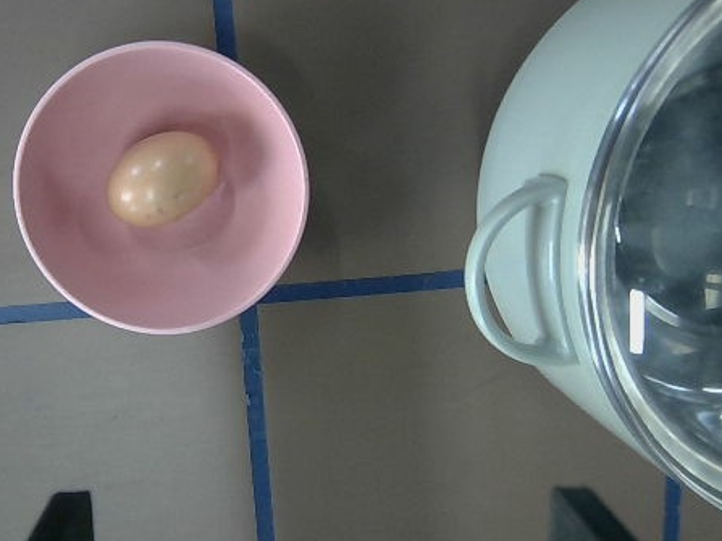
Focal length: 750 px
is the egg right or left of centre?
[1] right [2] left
2
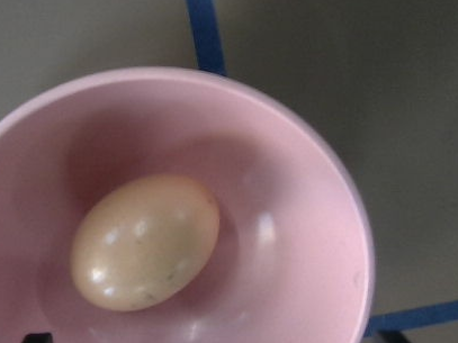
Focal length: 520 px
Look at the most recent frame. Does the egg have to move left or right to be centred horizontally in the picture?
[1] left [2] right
2
